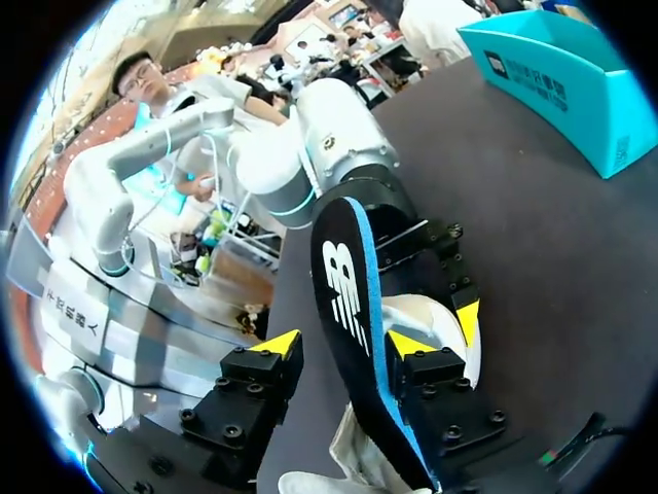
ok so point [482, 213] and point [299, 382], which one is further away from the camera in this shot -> point [299, 382]
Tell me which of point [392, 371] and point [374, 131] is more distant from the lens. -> point [374, 131]
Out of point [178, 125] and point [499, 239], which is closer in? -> point [499, 239]
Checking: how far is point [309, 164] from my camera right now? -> approx. 24.6 centimeters
